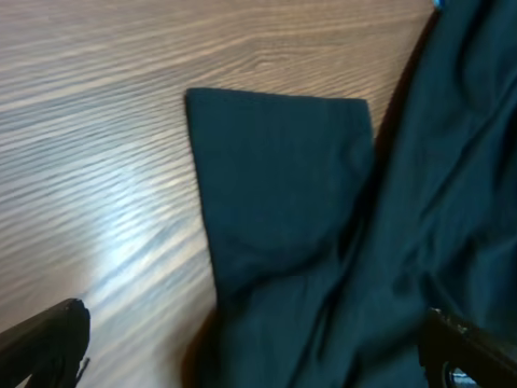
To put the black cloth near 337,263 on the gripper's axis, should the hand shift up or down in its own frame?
down
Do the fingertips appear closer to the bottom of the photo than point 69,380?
no
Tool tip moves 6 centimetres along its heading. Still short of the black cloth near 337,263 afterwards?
yes
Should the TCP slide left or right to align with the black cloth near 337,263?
right
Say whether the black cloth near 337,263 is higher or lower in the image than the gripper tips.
higher
